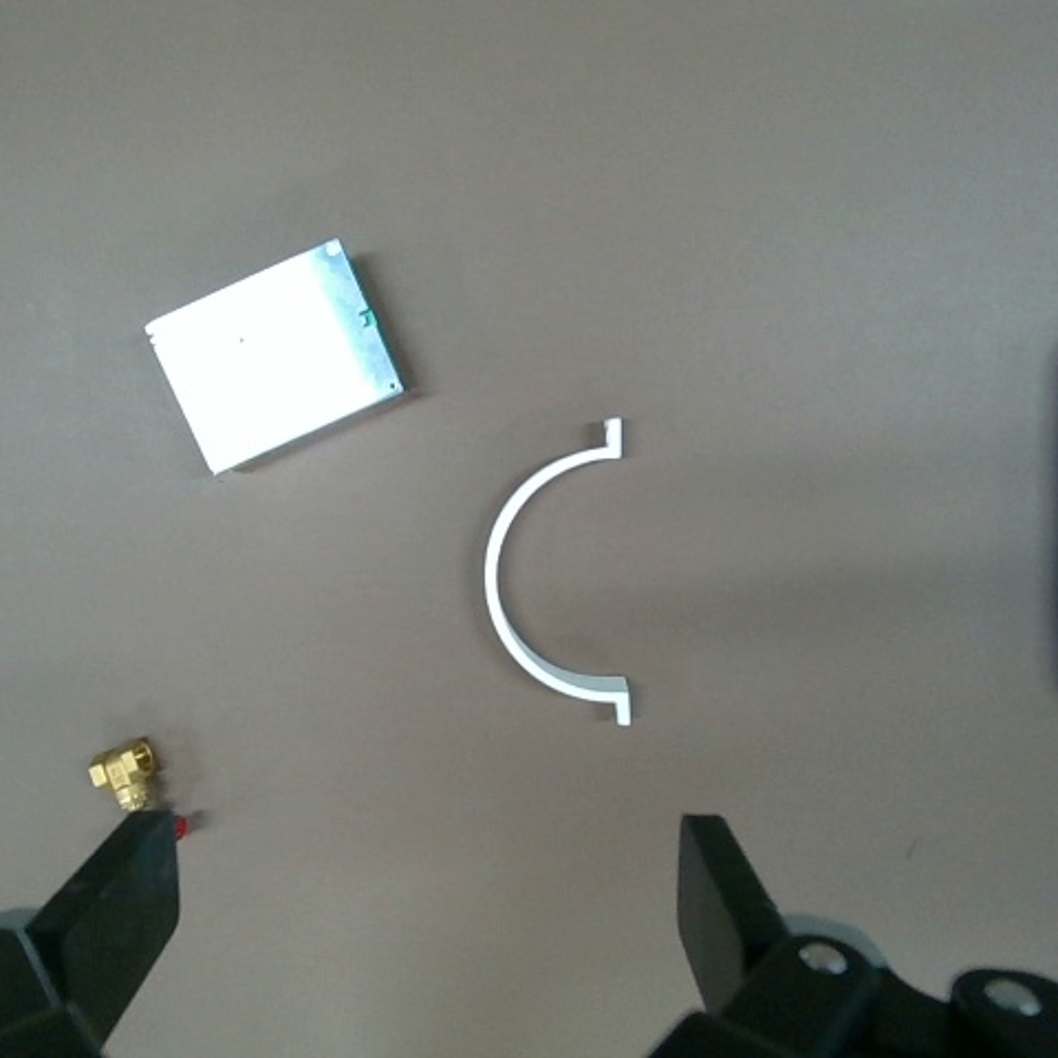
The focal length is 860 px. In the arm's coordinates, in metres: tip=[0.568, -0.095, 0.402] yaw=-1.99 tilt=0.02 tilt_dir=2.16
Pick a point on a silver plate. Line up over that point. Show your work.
Silver plate: pixel (281, 353)
Going straight down, the gripper lands at: (471, 569)
Offset right in the picture ≈ -0.111 m
Offset up in the picture ≈ 0.141 m
Picture right, in the arm's axes = (cos(yaw), sin(yaw)) = (cos(-1.99), sin(-1.99)) = (-0.407, -0.913)
Picture up, in the arm's axes = (-sin(yaw), cos(yaw)) = (0.913, -0.407)
Move = offset right · picture right + offset up · picture up = -0.111 · (-0.407, -0.913) + 0.141 · (0.913, -0.407) = (0.174, 0.044) m
New position = tip + move = (0.568, -0.095) + (0.174, 0.044) = (0.742, -0.051) m
Distance to move = √(0.174² + 0.044²) = 0.179 m
Already lined up (within 0.02 m)? 0.179 ≥ 0.02, so no
